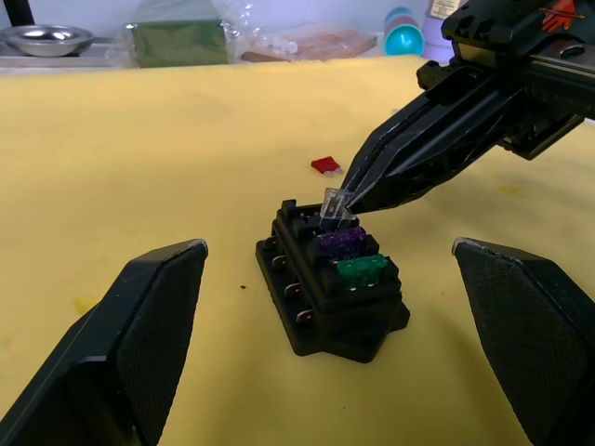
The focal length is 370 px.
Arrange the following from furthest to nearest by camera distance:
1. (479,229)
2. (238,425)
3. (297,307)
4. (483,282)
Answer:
(479,229) > (297,307) > (238,425) > (483,282)

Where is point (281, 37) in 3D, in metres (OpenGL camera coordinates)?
(-0.012, 0.273, -0.554)

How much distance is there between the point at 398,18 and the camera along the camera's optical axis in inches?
25.68

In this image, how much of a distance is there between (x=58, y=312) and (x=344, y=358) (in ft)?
0.399

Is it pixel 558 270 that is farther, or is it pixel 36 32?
pixel 36 32

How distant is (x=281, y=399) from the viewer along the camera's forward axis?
13.1 centimetres

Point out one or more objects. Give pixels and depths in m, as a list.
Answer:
- pale grey fuse (336, 204): 0.161 m
- red fuse (325, 164): 0.272 m

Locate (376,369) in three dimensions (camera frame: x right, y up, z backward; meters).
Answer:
(0.035, -0.060, -0.144)

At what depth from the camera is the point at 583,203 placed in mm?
263

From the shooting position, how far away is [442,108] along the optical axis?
145 mm

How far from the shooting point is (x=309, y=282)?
0.502 ft

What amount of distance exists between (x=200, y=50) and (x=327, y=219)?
363 mm

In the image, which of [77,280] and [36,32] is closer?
[77,280]

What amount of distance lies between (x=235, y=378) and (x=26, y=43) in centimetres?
57.4

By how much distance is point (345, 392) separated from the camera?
135 millimetres

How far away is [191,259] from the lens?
3.56 inches

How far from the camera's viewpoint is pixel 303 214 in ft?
0.575

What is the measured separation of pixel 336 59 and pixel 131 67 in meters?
0.282
